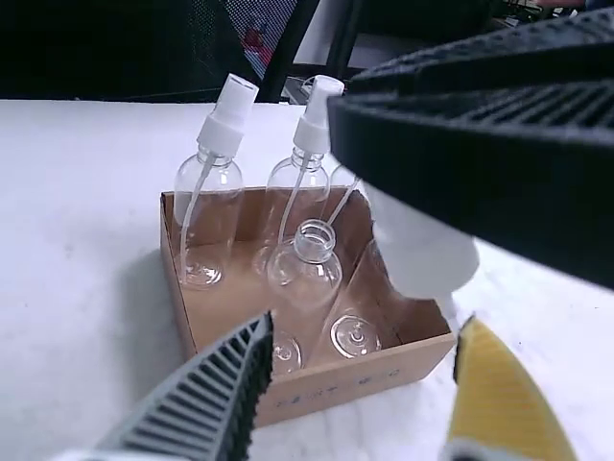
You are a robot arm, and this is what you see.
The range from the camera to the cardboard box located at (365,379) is 264 millimetres.
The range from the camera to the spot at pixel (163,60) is 642 millimetres.
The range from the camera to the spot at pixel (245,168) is 453 millimetres.
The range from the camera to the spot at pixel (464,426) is 87 millimetres.
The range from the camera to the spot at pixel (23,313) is 280 millimetres.
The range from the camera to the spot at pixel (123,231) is 351 millimetres.
